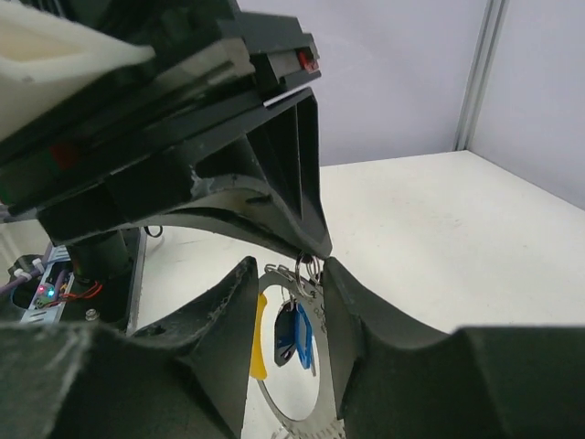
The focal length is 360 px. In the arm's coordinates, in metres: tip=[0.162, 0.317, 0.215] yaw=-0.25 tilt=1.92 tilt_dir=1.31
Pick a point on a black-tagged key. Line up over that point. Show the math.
Black-tagged key: pixel (285, 347)
Where the gripper would land: (290, 264)
Gap right in the picture ~ -0.005 m
Gap up in the picture ~ 0.028 m, after correcting for the viewing angle (in raw pixels, the point is below the landing spot)
Picture right, in the arm's axes = (cos(yaw), sin(yaw)) = (cos(-0.25), sin(-0.25)) = (0.969, -0.247)
Picture up, in the arm's axes = (-sin(yaw), cos(yaw)) = (0.247, 0.969)
Move = gap right * picture right + gap up * picture up = -0.005 * (0.969, -0.247) + 0.028 * (0.247, 0.969) = (0.002, 0.028) m
Goal = tip + move = (0.162, 0.317) + (0.002, 0.028) = (0.164, 0.345) m
Distance to move = sqrt(0.002**2 + 0.028**2) = 0.028 m
Lined up before the move (within 0.02 m)? 0.028 >= 0.02, so no
